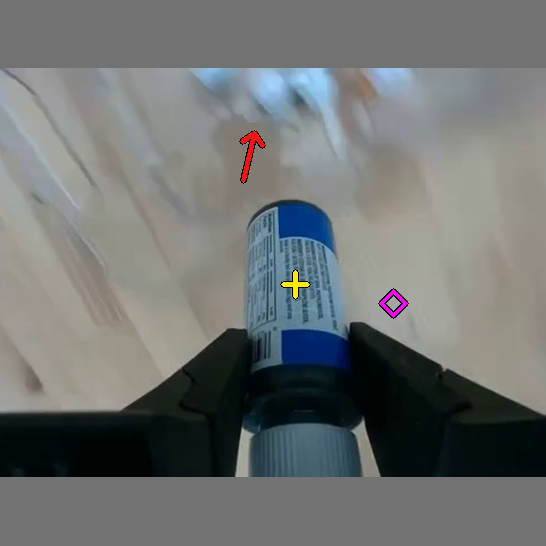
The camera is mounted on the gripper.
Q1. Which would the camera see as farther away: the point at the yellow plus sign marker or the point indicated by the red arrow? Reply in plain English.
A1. Between the point at the yellow plus sign marker and the point indicated by the red arrow, the one lying at greater depth is the point indicated by the red arrow.

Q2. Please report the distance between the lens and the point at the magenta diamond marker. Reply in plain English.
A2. In camera coordinates, the point at the magenta diamond marker has a depth of 28.4 cm.

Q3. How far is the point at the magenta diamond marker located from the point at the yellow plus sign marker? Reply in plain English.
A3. Measured point to point, the point at the magenta diamond marker and the point at the yellow plus sign marker are 20.1 cm apart.

